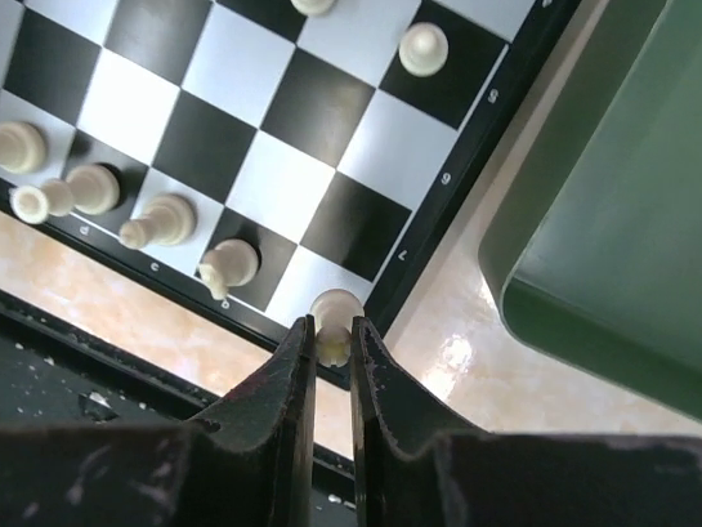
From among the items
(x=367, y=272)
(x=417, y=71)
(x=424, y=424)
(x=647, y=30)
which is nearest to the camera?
(x=424, y=424)

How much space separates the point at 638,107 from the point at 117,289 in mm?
221

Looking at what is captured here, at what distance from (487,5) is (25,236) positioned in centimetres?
21.0

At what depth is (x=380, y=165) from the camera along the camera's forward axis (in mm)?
180

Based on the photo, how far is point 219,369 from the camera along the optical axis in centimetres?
22.6

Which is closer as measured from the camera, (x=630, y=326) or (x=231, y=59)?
(x=231, y=59)

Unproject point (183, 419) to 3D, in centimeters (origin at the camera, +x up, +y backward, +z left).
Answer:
(-7.3, -23.5, 7.8)

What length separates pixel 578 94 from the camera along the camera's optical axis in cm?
15.8

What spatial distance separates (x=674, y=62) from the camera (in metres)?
0.175

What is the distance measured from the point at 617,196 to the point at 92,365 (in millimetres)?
238

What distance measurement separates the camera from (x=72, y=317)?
0.229 m

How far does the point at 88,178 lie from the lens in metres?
0.183

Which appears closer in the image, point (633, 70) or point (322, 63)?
point (633, 70)

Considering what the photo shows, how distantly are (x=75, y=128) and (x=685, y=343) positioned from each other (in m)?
0.252

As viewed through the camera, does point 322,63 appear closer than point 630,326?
Yes

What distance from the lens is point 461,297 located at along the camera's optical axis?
20.6 cm

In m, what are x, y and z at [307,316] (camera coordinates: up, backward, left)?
(-0.015, -0.145, 0.013)

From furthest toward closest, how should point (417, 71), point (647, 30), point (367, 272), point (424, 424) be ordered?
point (367, 272) > point (417, 71) > point (647, 30) > point (424, 424)

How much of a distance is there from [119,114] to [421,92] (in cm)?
11.1

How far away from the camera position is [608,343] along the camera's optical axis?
7.48 inches

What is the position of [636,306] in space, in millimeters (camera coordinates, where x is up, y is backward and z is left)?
(-17, -198, -113)

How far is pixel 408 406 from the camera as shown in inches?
3.31

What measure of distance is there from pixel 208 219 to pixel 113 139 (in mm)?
46
